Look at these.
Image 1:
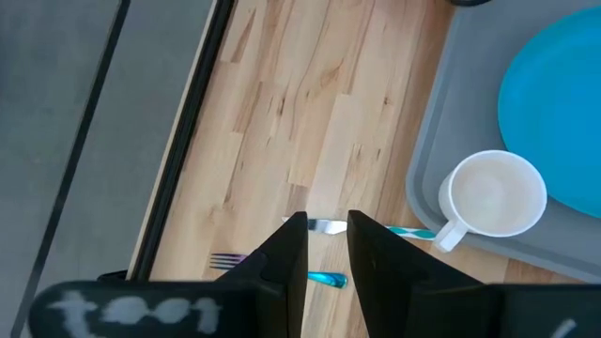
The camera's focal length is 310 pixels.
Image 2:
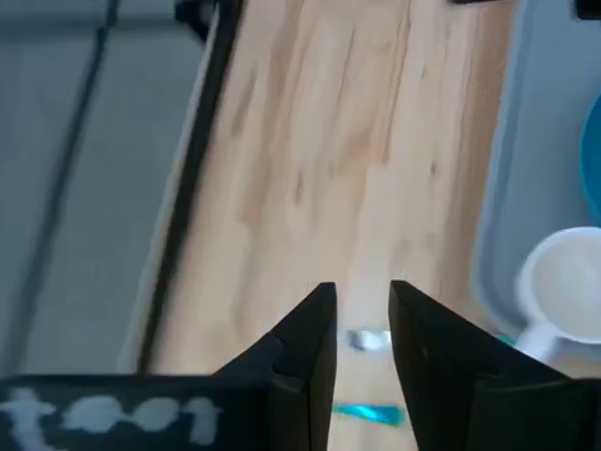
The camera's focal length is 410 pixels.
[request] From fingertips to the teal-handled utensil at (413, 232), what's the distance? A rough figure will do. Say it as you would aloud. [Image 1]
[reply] Thirty-two centimetres
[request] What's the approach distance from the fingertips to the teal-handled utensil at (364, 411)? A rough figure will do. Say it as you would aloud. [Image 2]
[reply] Twenty-three centimetres
